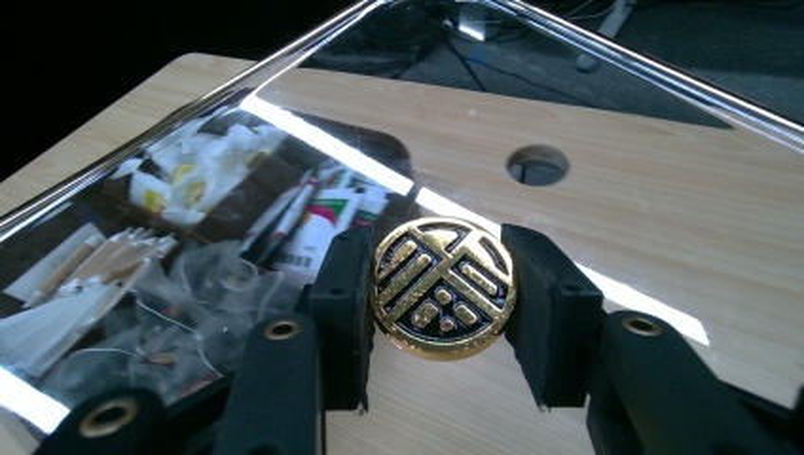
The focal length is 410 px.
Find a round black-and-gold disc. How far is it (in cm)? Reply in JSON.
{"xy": [442, 294], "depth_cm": 9.0}
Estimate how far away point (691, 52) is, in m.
1.435
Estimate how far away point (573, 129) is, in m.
0.359
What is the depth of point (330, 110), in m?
0.444
